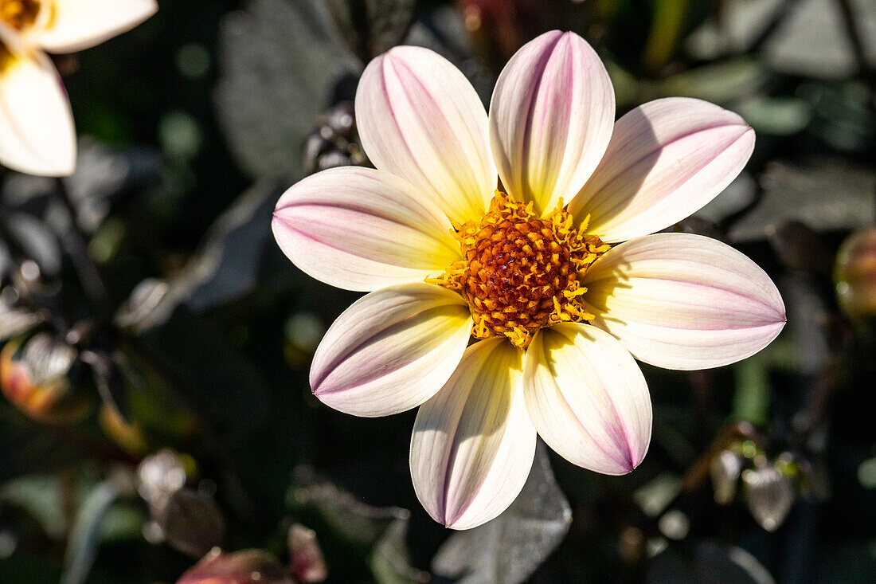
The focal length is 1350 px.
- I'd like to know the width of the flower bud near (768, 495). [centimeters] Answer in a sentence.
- Width-wise, the flower bud near (768, 495) comes in at 1 centimeter.
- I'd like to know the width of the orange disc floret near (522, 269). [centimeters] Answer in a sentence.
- Width-wise, the orange disc floret near (522, 269) comes in at 2 centimeters.
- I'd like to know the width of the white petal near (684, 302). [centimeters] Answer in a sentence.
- Width-wise, the white petal near (684, 302) comes in at 2 centimeters.
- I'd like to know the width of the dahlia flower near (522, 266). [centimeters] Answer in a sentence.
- Width-wise, the dahlia flower near (522, 266) comes in at 8 centimeters.
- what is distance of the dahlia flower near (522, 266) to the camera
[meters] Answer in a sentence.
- Looking through the camera, the dahlia flower near (522, 266) is about 0.23 meters away.
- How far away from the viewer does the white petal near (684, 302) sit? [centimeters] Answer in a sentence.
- The distance from the camera to the white petal near (684, 302) is 21 centimeters.
